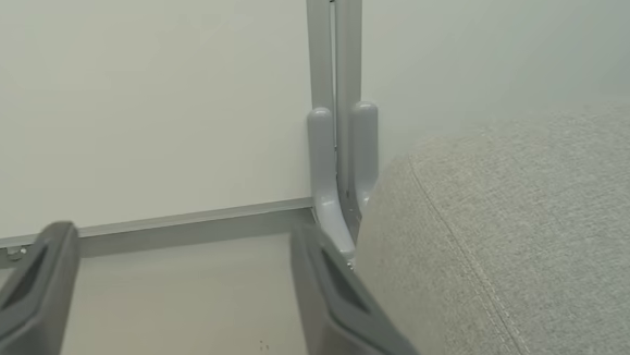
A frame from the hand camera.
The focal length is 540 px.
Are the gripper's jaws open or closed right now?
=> The gripper's jaws are open, with a wide gap between them.
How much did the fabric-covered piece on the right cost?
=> I can't tell its price from the photo.
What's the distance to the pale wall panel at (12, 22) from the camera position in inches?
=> 27.3 in
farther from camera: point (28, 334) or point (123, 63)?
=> Point (123, 63)
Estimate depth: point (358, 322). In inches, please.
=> 3.5 in
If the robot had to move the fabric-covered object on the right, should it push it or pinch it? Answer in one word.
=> Push
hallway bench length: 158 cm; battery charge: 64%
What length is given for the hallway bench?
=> 158 cm
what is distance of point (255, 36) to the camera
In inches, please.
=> 30.8 in
